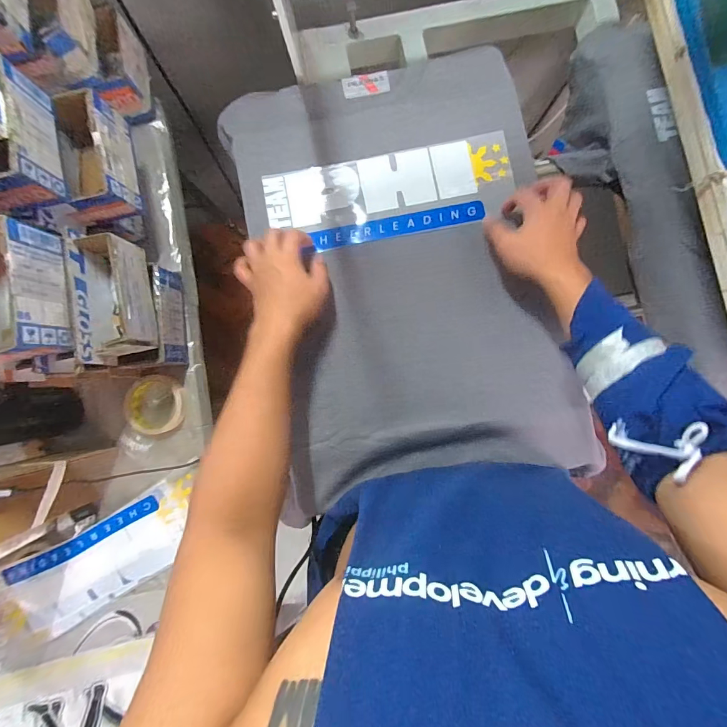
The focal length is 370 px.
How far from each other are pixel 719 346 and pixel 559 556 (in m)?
0.41

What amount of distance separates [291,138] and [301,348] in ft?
0.97

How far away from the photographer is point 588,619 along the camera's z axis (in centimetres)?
19.7

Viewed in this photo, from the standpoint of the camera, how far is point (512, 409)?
472mm

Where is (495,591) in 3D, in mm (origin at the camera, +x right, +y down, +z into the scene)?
(82, 140, 236)

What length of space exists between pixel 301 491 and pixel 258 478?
0.16 metres

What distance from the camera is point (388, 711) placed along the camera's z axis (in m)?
0.18

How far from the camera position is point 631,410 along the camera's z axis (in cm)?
32.4

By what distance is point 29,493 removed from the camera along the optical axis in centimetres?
50.8

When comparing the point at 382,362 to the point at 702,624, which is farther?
the point at 382,362

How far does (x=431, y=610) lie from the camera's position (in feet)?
0.73

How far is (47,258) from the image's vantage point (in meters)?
0.45

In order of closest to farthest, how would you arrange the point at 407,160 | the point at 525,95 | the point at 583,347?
the point at 583,347 → the point at 407,160 → the point at 525,95

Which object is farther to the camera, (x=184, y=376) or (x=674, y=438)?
(x=184, y=376)

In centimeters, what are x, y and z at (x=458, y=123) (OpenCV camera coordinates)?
(13.3, -33.8, 48.7)

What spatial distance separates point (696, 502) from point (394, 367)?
314 millimetres

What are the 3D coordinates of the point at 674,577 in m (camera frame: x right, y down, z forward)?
(0.170, 0.115, 0.205)

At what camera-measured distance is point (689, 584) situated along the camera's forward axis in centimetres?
20.0

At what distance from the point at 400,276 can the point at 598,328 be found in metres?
0.24

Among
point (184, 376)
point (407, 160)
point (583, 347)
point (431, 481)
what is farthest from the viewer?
point (184, 376)

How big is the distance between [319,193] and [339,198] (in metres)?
0.03

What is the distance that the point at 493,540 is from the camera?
0.28 m

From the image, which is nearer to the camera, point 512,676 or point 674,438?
point 512,676
